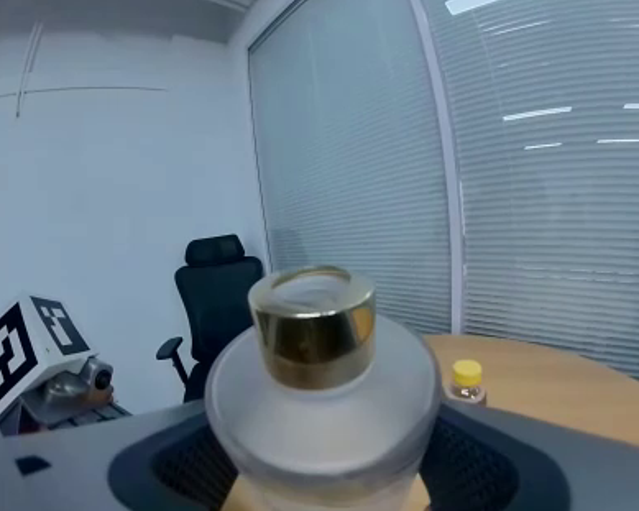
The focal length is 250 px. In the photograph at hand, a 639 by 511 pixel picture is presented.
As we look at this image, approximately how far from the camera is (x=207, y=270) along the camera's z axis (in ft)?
4.49

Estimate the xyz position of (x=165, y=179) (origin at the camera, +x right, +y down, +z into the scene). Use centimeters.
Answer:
(-89.0, -44.7, 129.1)

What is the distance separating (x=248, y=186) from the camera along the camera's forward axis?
149.1 centimetres

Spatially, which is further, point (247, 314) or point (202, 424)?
point (247, 314)

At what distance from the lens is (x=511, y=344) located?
0.58 m

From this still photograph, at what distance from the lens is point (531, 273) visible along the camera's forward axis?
57.1 cm

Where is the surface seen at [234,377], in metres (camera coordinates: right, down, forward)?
(-0.025, 0.035, 0.066)

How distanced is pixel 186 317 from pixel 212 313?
0.20 metres

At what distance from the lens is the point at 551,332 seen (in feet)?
1.75

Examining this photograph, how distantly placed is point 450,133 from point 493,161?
0.507ft

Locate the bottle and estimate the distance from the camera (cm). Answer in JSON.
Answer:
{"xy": [467, 383], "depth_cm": 27.1}

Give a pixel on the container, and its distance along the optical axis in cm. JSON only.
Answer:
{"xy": [321, 416], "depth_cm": 5.4}

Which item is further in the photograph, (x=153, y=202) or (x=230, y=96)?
(x=230, y=96)

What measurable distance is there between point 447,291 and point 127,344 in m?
1.60

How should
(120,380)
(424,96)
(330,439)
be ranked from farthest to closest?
(120,380), (424,96), (330,439)

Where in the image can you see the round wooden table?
(587, 409)

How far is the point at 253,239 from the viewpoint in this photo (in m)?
1.54

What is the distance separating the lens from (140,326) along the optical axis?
1197 millimetres

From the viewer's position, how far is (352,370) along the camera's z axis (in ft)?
0.18

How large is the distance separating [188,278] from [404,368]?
4.874 feet
